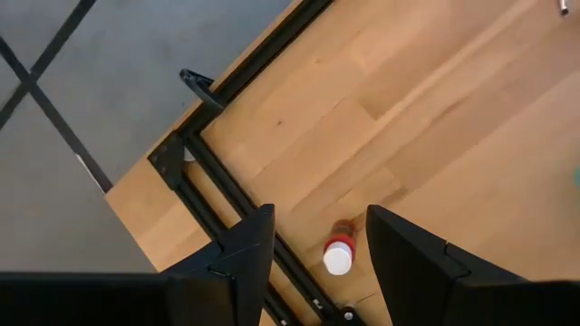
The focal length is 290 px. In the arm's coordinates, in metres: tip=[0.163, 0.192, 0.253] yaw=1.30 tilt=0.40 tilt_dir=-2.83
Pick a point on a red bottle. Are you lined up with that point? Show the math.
Red bottle: pixel (337, 258)
Where the gripper would land: (349, 177)
Error right in the image ≈ -0.008 m
Error up in the image ≈ -0.073 m
Image right, in the arm's axes = (cos(yaw), sin(yaw)) = (cos(1.30), sin(1.30)) = (0.267, 0.964)
Image up, in the arm's axes = (-sin(yaw), cos(yaw)) = (-0.964, 0.267)
Move = error right × image right + error up × image up = -0.008 × (0.267, 0.964) + (-0.073) × (-0.964, 0.267) = (0.068, -0.027) m
Goal = tip + move = (0.163, 0.192) + (0.068, -0.027) = (0.231, 0.165) m
Length of the move = √(0.068² + (-0.027)²) = 0.073 m
Lined up (within 0.02 m)? 0.073 ≥ 0.02, so no
